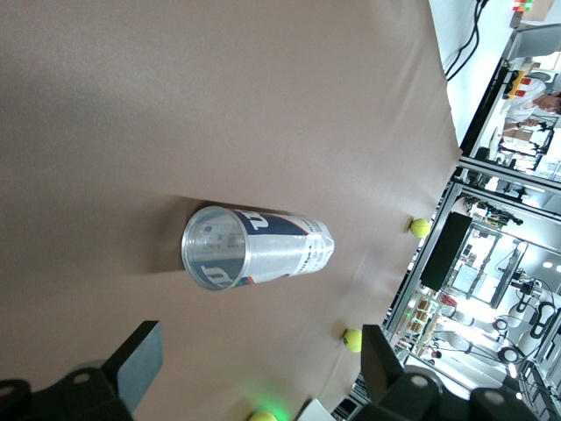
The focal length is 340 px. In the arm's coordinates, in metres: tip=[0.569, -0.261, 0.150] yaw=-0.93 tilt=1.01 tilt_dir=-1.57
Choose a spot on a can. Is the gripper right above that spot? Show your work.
Can: at (255, 248)
Going straight down, the gripper lands at: (94, 223)
Error right in the image: about 0.099 m
Error up in the image: about -0.060 m
Image right, in the arm's axes = (cos(yaw), sin(yaw)) = (cos(-0.93), sin(-0.93)) = (0.598, -0.802)
Image up, in the arm's axes = (-sin(yaw), cos(yaw)) = (0.802, 0.598)
Move = error right * image right + error up * image up = 0.099 * (0.598, -0.802) + (-0.060) * (0.802, 0.598) = (0.011, -0.115) m
Target = tip + move = (0.569, -0.261) + (0.011, -0.115) = (0.580, -0.376) m
Distance to move = sqrt(0.011^2 + (-0.115)^2) = 0.116 m
Lined up (within 0.02 m)? 0.116 >= 0.02, so no
